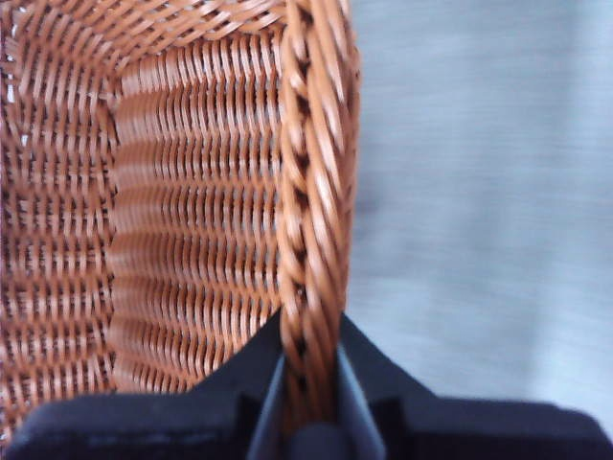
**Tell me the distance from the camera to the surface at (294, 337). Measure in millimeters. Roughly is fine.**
Roughly 94 millimetres

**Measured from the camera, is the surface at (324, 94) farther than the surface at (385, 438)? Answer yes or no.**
Yes

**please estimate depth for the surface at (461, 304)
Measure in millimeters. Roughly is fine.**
Roughly 207 millimetres

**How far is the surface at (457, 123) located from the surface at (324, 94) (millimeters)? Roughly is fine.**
Roughly 147 millimetres

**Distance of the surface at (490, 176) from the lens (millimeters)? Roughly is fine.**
Roughly 208 millimetres

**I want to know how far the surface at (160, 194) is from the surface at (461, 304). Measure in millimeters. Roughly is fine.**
Roughly 154 millimetres

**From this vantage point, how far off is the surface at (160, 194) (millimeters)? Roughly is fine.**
Roughly 210 millimetres

